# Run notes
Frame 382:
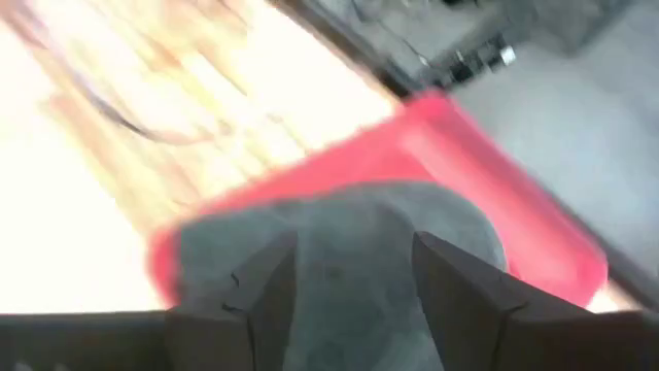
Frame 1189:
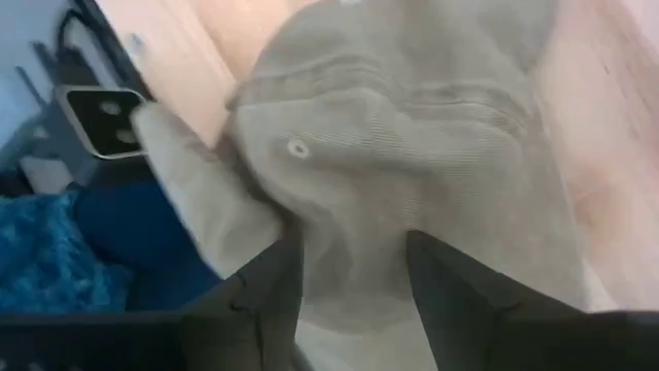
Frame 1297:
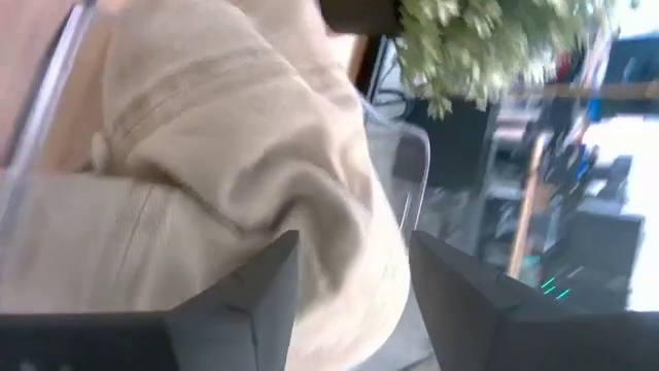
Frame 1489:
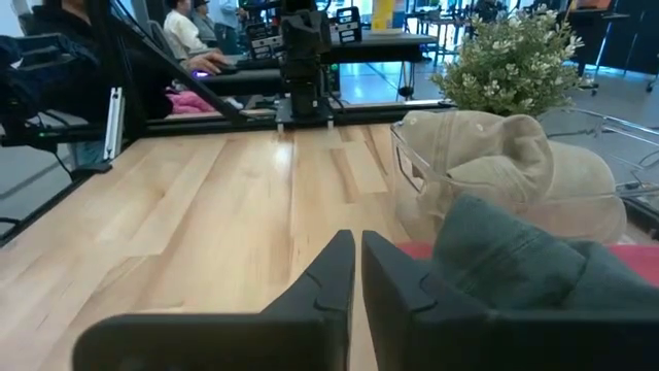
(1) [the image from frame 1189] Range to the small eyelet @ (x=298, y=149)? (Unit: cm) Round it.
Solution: 11 centimetres.
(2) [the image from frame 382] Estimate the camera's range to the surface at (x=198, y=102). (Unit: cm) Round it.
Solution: 30 centimetres.
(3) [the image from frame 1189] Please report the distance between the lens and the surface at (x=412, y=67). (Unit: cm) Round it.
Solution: 11 centimetres.
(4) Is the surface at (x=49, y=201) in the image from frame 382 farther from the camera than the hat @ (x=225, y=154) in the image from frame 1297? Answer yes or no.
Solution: Yes.
